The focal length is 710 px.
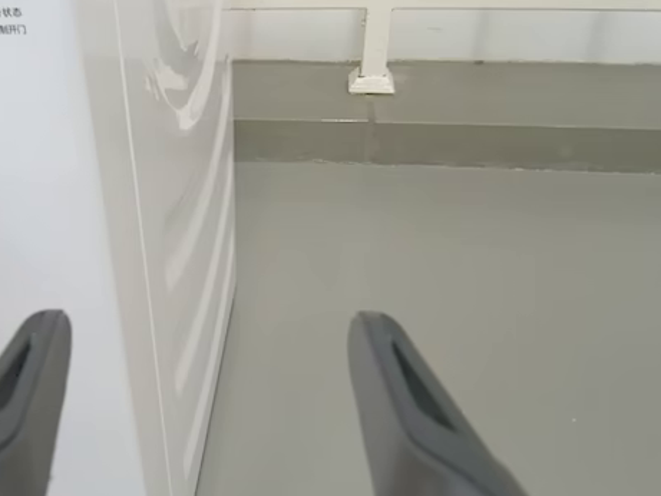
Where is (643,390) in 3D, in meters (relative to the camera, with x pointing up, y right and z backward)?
(-0.146, 0.310, -0.783)

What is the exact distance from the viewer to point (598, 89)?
4.105 ft

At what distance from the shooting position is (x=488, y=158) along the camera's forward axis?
3.775ft

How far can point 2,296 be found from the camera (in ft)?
1.06

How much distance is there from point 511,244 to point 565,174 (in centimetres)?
23.1

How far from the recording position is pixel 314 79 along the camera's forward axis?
1244 mm

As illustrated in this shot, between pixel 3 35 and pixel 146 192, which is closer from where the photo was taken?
pixel 3 35

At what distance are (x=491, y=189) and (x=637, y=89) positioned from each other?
0.34 meters

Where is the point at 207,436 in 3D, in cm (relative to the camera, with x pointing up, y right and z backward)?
(-18.3, -12.0, -66.7)

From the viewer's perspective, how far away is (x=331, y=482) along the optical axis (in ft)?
2.12

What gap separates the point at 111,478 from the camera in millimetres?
401

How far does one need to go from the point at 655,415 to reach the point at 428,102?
2.027ft

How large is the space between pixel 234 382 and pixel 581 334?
15.50 inches

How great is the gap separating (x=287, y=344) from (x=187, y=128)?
37.4cm

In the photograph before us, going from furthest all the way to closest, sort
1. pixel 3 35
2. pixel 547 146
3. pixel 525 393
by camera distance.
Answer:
pixel 547 146
pixel 525 393
pixel 3 35

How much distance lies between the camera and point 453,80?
1273mm

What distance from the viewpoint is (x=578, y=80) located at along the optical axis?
128.4 cm

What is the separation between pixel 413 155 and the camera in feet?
3.77

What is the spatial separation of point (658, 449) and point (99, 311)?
58.4 centimetres

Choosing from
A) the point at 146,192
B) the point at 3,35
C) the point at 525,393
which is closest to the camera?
the point at 3,35

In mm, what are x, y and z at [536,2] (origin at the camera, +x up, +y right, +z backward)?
(378, 308, -1182)

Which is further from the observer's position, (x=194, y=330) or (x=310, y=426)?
(x=310, y=426)

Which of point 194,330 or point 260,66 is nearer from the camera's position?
point 194,330
